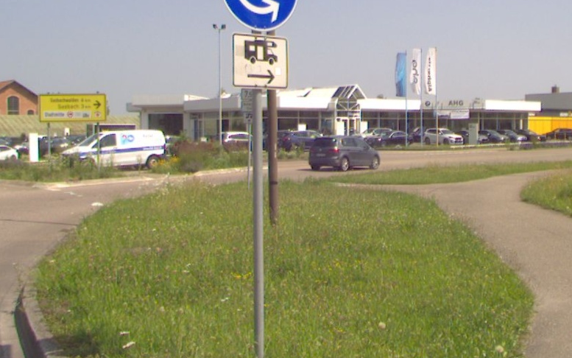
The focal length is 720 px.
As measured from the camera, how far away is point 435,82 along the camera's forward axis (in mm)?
58212

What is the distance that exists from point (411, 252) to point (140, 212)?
5.54 m

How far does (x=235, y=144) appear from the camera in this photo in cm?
3455

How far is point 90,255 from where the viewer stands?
8172 mm

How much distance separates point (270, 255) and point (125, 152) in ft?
89.3

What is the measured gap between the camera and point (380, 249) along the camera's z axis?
931cm

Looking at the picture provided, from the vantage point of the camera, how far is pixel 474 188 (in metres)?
21.8

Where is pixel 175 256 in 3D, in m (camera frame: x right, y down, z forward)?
(-1.22, 0.82, 8.18)

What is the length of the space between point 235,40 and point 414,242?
642 centimetres

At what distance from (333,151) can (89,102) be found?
10.7 meters

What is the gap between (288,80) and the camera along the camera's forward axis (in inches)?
177

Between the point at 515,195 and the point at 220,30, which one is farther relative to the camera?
the point at 220,30

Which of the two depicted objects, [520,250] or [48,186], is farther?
[48,186]

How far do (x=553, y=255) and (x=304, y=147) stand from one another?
35.8 meters

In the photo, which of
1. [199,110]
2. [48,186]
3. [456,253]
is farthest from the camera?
[199,110]

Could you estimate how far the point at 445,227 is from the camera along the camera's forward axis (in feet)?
37.5

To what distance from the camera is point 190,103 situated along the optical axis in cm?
7789

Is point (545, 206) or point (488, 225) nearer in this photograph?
point (488, 225)

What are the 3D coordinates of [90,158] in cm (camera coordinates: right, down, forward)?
(-764, -81, 2886)

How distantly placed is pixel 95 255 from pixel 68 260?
488 millimetres

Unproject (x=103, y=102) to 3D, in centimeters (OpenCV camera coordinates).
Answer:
(-661, -270, 2670)

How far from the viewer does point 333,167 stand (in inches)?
1267

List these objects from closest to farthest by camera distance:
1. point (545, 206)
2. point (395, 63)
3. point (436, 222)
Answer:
point (436, 222) → point (545, 206) → point (395, 63)
